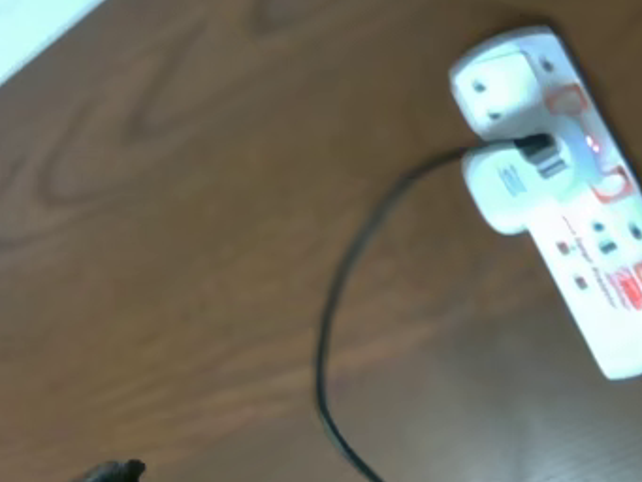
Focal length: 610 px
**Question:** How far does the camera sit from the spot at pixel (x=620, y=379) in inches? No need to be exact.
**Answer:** 13 inches

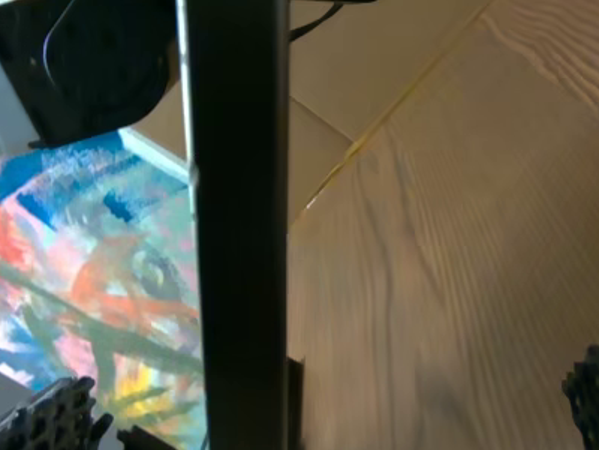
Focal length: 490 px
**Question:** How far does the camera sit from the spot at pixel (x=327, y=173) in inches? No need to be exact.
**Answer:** 33 inches

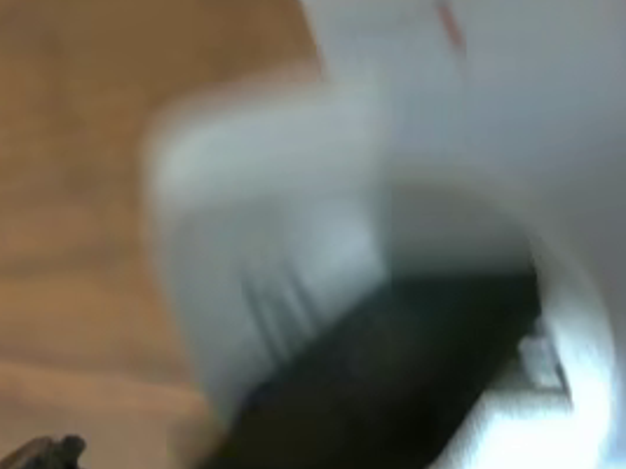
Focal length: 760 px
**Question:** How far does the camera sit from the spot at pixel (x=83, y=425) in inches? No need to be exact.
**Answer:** 9 inches

